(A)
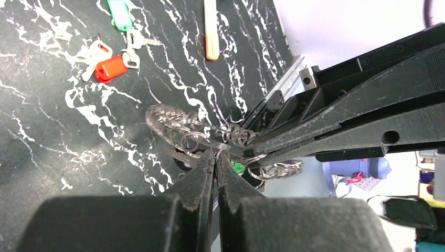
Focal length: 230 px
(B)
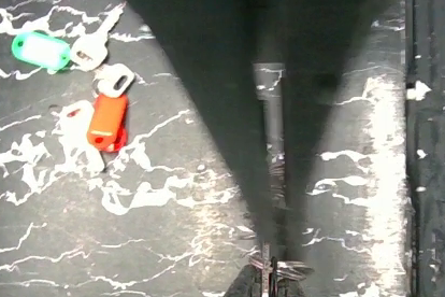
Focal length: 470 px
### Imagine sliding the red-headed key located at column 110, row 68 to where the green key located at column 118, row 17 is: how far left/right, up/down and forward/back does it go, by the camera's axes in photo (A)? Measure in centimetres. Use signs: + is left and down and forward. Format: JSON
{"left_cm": -0.4, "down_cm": -7.0, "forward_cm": 1.1}

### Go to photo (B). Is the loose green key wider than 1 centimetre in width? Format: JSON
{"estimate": true}

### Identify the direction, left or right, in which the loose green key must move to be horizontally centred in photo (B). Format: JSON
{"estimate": "right"}

